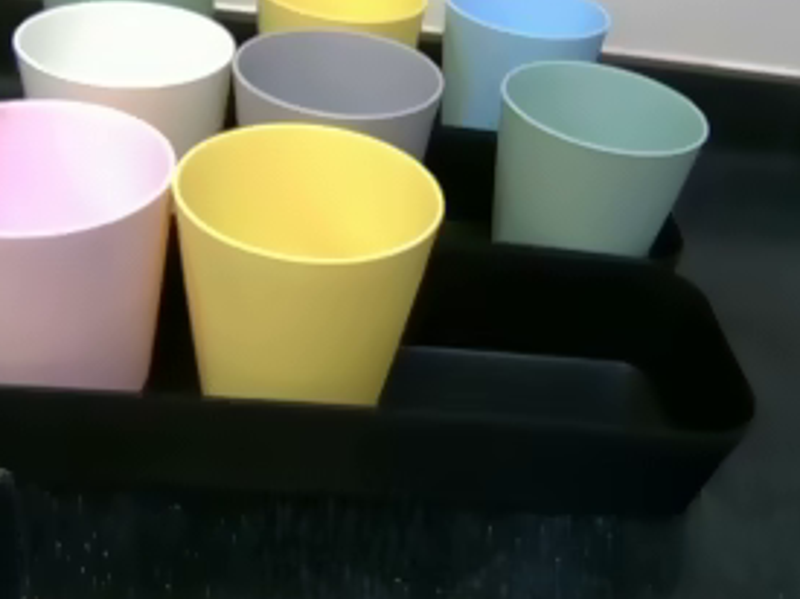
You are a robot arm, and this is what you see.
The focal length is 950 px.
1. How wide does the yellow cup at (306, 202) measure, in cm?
About 6.4 centimeters
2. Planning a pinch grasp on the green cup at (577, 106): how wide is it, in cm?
About 6.7 centimeters
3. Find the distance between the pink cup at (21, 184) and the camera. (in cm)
About 27.8 centimeters
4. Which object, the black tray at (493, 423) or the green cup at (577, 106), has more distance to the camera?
The green cup
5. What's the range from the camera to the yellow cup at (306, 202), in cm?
About 29.8 centimeters
